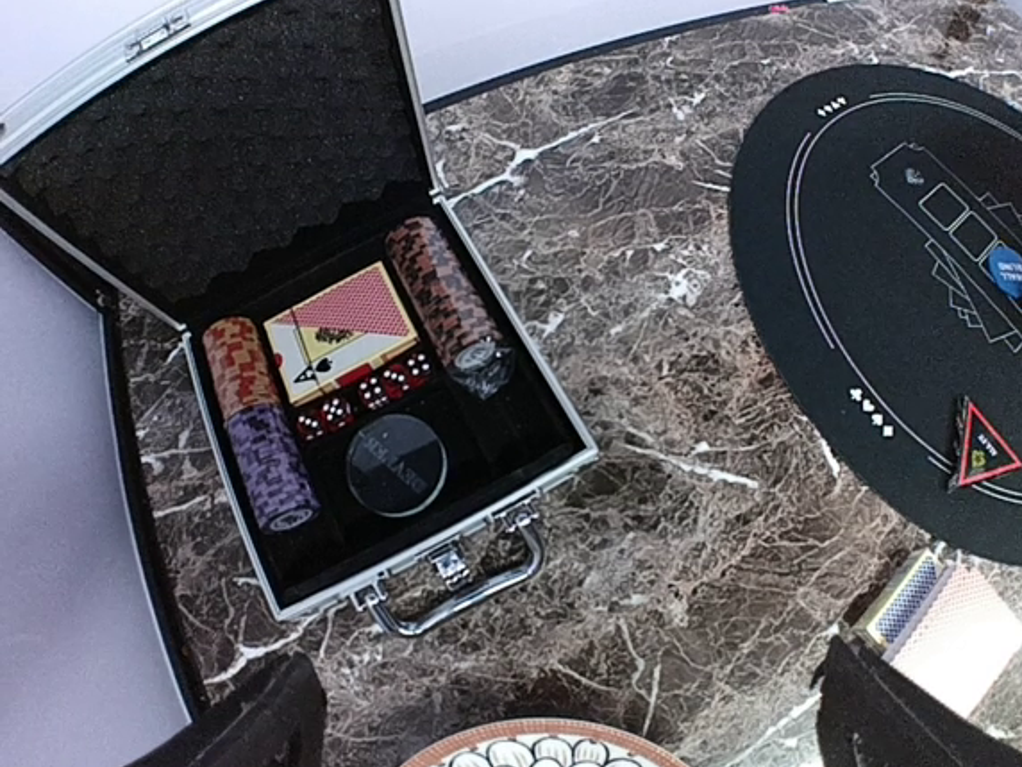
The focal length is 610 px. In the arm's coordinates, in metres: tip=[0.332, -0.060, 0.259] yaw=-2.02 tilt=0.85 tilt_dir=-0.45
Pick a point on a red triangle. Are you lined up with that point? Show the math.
Red triangle: pixel (971, 408)
Where the gripper would land if it went straight down: (567, 650)
Offset right in the image ~ 0.279 m
Offset up in the image ~ 0.130 m
Image right, in the arm's axes = (cos(yaw), sin(yaw)) = (cos(-2.02), sin(-2.02)) = (-0.434, -0.901)
Image up, in the arm's axes = (-sin(yaw), cos(yaw)) = (0.901, -0.434)
Move = offset right * image right + offset up * image up = 0.279 * (-0.434, -0.901) + 0.130 * (0.901, -0.434) = (-0.004, -0.308) m
Target = tip + move = (0.332, -0.060) + (-0.004, -0.308) = (0.328, -0.368) m
Distance to move = sqrt((-0.004)**2 + (-0.308)**2) = 0.308 m
Lined up (within 0.02 m)? 0.308 >= 0.02, so no
